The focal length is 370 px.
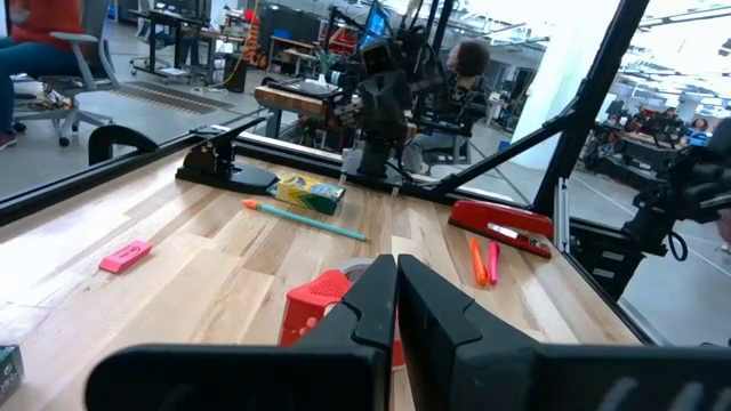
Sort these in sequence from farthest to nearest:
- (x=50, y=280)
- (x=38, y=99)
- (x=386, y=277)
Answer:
1. (x=38, y=99)
2. (x=50, y=280)
3. (x=386, y=277)

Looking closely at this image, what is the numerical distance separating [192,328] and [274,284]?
0.10 m

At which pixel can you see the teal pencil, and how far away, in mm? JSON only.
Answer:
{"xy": [303, 219], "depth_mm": 536}

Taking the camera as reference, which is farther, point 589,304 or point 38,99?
point 38,99

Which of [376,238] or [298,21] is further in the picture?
[298,21]

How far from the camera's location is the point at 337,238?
51.5 centimetres

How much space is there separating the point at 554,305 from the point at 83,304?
0.52 metres

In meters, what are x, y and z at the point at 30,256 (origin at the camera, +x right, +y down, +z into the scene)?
(-0.311, 0.044, 0.337)

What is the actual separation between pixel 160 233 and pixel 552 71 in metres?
4.87

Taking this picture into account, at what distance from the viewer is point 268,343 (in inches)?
12.39

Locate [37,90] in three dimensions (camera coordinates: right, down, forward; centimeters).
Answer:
(-283.8, -101.1, 313.9)

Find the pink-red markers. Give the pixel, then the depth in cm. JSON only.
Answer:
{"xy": [493, 264], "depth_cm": 54.5}

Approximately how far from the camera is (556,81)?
4.32 meters

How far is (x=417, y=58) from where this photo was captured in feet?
2.17

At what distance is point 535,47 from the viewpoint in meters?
4.44

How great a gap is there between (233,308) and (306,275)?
3.74 inches

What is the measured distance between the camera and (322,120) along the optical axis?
1.75 m

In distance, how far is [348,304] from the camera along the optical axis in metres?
0.07

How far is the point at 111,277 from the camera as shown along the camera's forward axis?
13.33 inches
